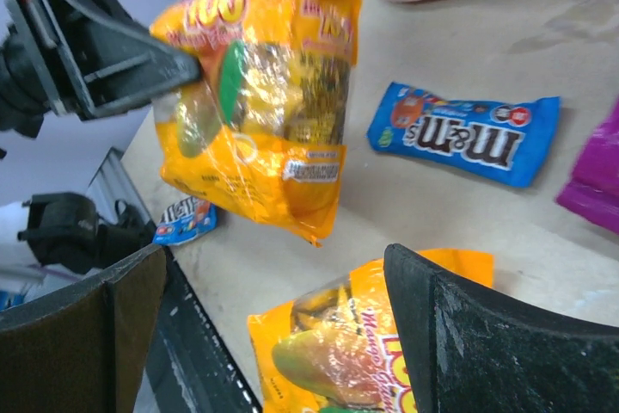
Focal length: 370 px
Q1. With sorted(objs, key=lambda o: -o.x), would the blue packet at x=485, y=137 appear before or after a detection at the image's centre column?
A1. before

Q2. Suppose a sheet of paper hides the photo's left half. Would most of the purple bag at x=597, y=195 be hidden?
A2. no

